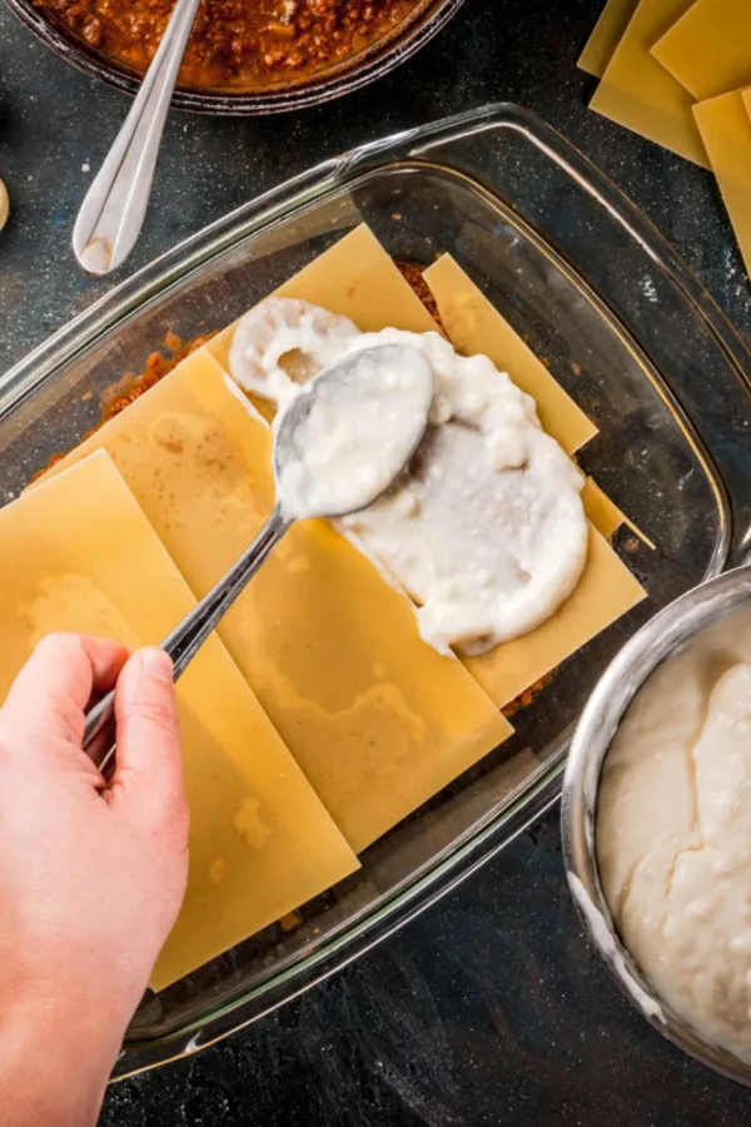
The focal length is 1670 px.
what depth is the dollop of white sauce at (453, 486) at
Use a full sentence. The estimated depth of the dollop of white sauce at (453, 486) from the camera is 57.5cm.
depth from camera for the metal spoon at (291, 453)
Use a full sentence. Along the camera's viewing axis, the metal spoon at (291, 453) is 56.4cm out.
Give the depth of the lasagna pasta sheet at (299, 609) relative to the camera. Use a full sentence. The lasagna pasta sheet at (299, 609) appears at a camera distance of 57.4cm.
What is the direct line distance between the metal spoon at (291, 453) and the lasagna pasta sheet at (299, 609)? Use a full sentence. In the real scene, the metal spoon at (291, 453) and the lasagna pasta sheet at (299, 609) are separated by 5.4cm, point to point.
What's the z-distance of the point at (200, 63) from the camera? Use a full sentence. From where the picture was taken, the point at (200, 63) is about 57.9cm away.
